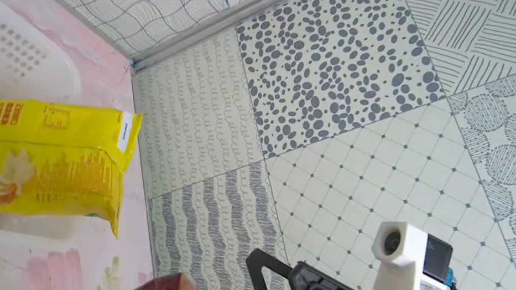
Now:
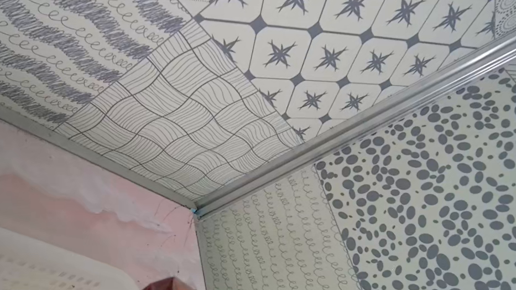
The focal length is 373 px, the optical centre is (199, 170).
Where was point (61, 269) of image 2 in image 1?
[17, 30]
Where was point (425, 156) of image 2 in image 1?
[318, 24]
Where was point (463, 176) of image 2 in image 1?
[341, 39]
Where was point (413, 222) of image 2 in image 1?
[301, 74]
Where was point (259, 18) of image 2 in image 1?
out of view
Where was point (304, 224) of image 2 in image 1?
[221, 77]
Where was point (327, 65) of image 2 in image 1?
out of view
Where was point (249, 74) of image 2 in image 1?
out of view
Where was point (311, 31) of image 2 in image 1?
out of view
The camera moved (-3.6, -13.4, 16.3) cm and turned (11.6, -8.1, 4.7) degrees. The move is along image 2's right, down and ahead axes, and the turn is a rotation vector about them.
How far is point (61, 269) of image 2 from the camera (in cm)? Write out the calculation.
Match in image 1: (17, 30)
Lens distortion: small, but non-square pixels can throw off triangulation
Estimated depth ≈ 35.0 cm
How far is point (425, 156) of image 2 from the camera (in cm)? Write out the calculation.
Match in image 1: (318, 24)
Lens distortion: small, but non-square pixels can throw off triangulation
Estimated depth ≈ 63.8 cm
